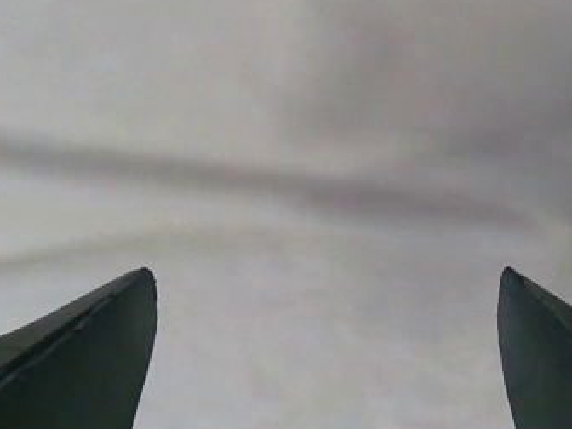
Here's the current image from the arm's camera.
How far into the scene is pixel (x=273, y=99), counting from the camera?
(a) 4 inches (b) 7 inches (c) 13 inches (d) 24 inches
(b)
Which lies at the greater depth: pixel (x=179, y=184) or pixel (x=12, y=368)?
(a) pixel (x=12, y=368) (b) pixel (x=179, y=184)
(b)
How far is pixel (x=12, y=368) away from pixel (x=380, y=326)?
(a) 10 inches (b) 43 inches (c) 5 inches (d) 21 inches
(c)
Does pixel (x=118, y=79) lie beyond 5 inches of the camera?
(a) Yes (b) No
(a)
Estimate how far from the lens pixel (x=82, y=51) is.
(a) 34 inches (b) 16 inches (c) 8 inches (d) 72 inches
(c)
